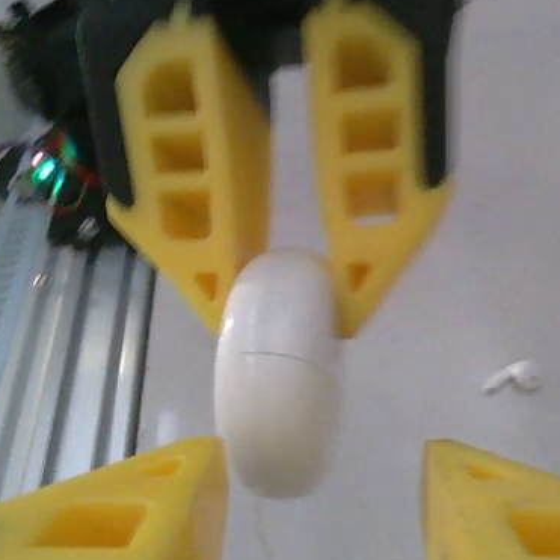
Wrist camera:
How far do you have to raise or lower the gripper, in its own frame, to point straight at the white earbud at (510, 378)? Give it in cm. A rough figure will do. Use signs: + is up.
-15
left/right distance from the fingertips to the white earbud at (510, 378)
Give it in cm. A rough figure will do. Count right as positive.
11
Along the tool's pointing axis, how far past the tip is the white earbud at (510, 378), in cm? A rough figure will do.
21
